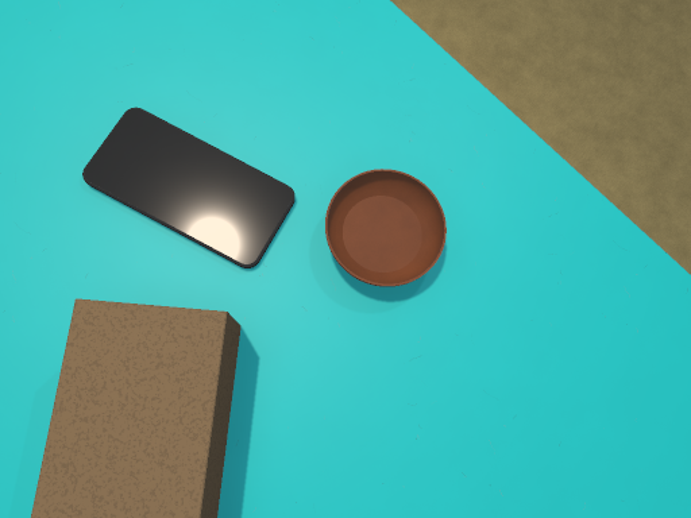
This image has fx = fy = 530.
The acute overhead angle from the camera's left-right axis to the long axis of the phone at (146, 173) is 28 degrees.
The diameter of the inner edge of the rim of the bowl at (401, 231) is 9 centimetres.
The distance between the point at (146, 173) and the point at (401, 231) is 21 centimetres.
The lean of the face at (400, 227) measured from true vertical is 90 degrees.
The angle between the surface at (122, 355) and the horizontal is 0 degrees.
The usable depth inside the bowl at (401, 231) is 2 centimetres.
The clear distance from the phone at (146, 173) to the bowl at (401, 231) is 3 centimetres.
